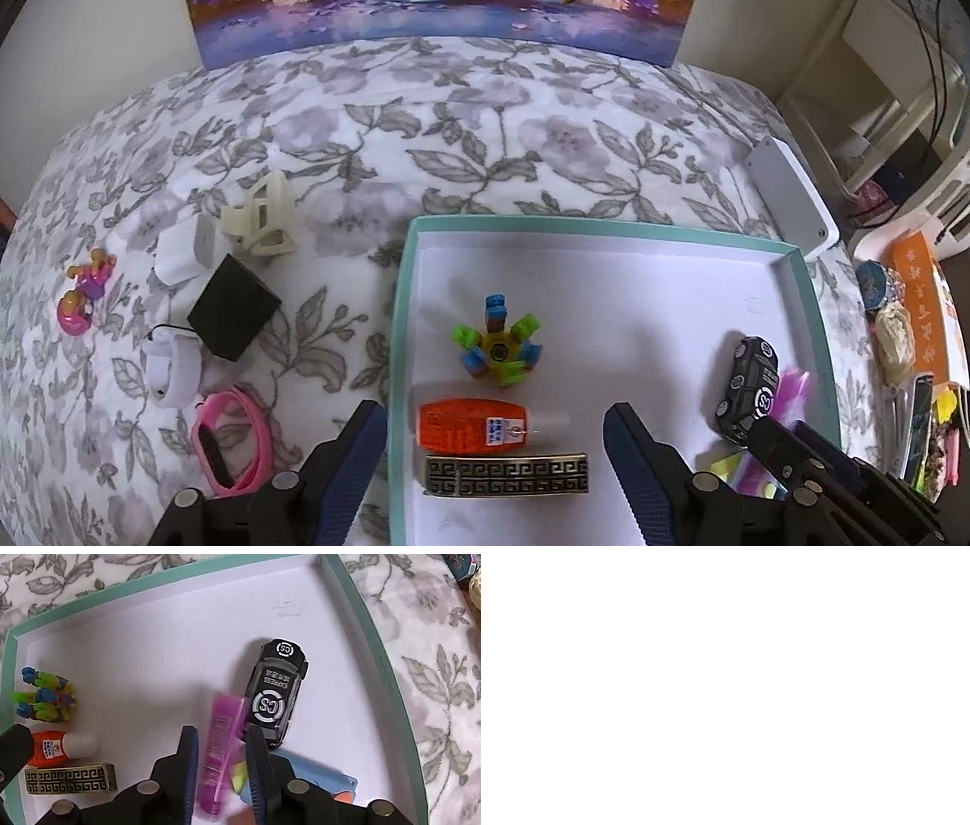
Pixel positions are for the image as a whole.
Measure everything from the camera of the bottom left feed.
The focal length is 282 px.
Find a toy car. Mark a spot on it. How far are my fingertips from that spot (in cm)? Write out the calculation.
Where the fingertips would meet: pixel (221, 739), depth ~ 12.9 cm
Toy car: pixel (278, 688), depth ~ 16.3 cm
Ahead = object depth - fingertip depth = 16.3 - 12.9 = 3.4 cm
Right of the fingertips ~ 3.3 cm
Down from the fingertips ~ -2.1 cm
Total distance = sqrt(ahead**2 + right**2 + down**2) = sqrt(3.4**2 + 3.3**2 + (-2.1)**2) = 5.2 cm
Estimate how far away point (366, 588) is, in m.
0.21
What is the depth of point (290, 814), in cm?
7.1
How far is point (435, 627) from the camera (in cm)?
19.5
